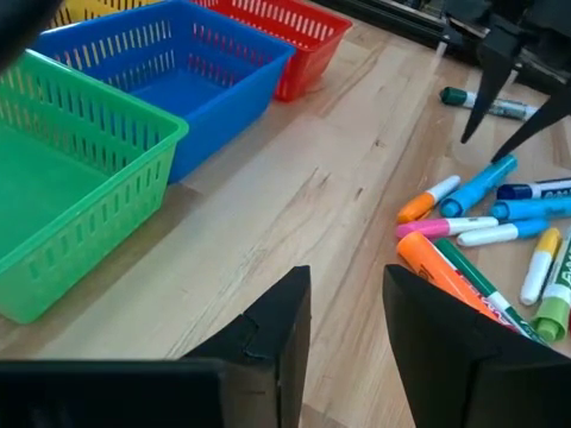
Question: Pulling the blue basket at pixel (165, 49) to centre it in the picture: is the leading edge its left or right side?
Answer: right

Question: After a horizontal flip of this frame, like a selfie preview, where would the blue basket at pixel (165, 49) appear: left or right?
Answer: right

